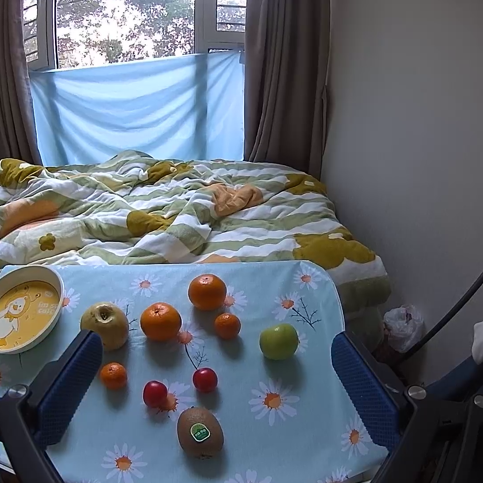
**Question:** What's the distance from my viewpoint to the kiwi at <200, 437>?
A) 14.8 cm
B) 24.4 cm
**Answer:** B) 24.4 cm

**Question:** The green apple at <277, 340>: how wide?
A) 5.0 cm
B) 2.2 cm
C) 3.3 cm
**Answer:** A) 5.0 cm

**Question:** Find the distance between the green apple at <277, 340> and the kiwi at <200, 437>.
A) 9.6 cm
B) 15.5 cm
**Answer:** B) 15.5 cm

